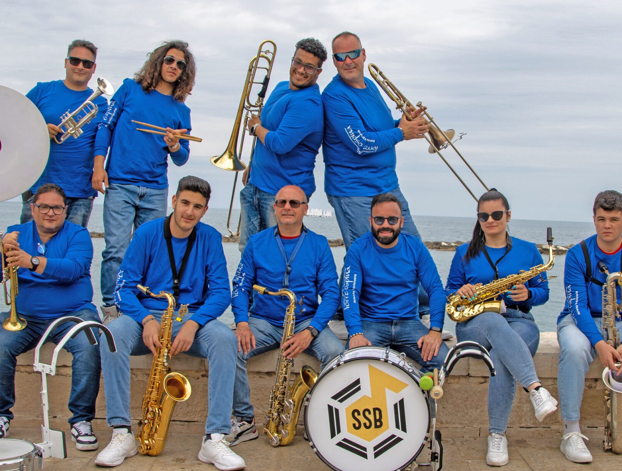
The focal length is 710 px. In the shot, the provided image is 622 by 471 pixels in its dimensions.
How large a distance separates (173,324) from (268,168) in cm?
129

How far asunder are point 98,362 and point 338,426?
1.44 m

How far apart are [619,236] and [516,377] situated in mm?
1081

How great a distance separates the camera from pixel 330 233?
5815 cm

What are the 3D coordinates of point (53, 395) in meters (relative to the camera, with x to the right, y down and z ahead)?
(-1.54, 0.96, 4.25)

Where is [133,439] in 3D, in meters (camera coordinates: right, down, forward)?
(-0.93, 1.07, 3.72)

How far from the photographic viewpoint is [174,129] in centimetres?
474

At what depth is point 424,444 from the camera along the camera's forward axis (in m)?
3.43

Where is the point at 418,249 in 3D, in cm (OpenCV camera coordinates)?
(64, 8, 422)

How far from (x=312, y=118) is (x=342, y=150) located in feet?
1.01

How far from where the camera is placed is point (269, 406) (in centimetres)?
410

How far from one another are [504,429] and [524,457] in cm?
18

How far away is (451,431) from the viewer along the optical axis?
419cm

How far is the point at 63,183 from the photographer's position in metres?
4.69

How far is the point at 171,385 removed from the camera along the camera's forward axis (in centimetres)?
375

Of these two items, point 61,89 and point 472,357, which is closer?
point 472,357

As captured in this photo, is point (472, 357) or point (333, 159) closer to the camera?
point (472, 357)

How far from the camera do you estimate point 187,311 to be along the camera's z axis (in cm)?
404

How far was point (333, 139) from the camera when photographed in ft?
15.4

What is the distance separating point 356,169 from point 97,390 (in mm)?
2107
